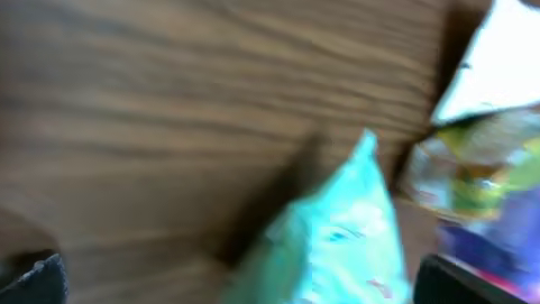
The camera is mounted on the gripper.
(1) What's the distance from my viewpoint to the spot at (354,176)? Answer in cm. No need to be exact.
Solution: 13 cm
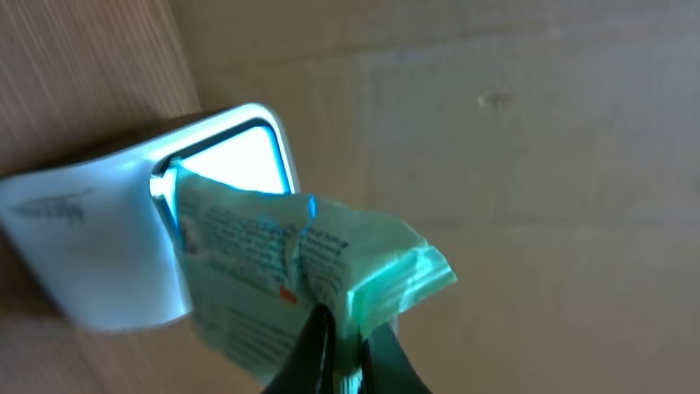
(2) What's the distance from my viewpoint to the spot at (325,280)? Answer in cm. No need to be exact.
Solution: 9 cm
